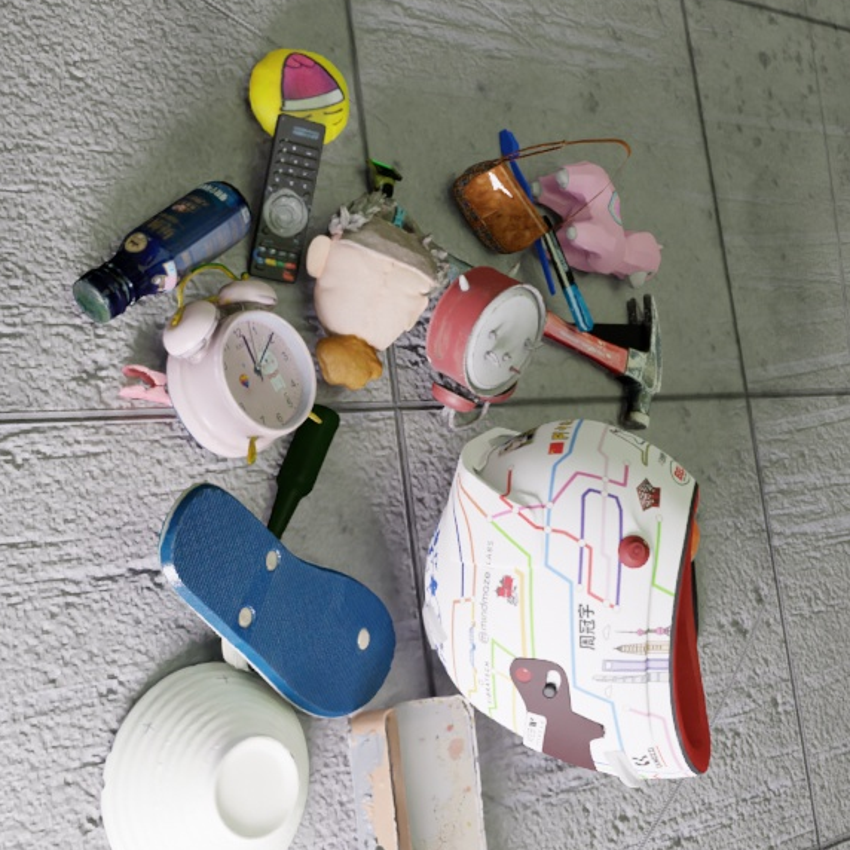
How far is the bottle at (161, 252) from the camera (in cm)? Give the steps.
Opposite edges: (82, 310), (242, 195)
Actual span across the line of sight ≈ 15.6 cm
Span in pixels = √((242 − 82)² + (310 − 195)²) = 197 px
Focal length ≈ 1360 px
Depth = focal length × actual span / span in pixels = 1360 × 15.6 / 197 = 107.7 cm
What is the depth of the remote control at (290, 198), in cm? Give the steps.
Opposite edges: (304, 119), (272, 281)
Actual span across the line of sight ≈ 14.2 cm
Span in pixels = √((304 − 272)² + (281 − 119)²) = 165 px
Depth = focal length × actual span / span in pixels = 1360 × 14.2 / 165 = 117.0 cm
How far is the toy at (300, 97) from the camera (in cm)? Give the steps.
Opposite edges: (248, 95), (348, 95)
Actual span across the line of sight ≈ 8.9 cm
Span in pixels = 348 − 248 = 100 px
Depth = focal length × actual span / span in pixels = 1360 × 8.9 / 100 = 121.0 cm
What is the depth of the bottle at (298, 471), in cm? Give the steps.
Opposite edges: (326, 405), (272, 534)
Actual span across the line of sight ≈ 11.5 cm
Span in pixels = √((326 − 272)² + (534 − 405)²) = 140 px
Depth = focal length × actual span / span in pixels = 1360 × 11.5 / 140 = 111.7 cm
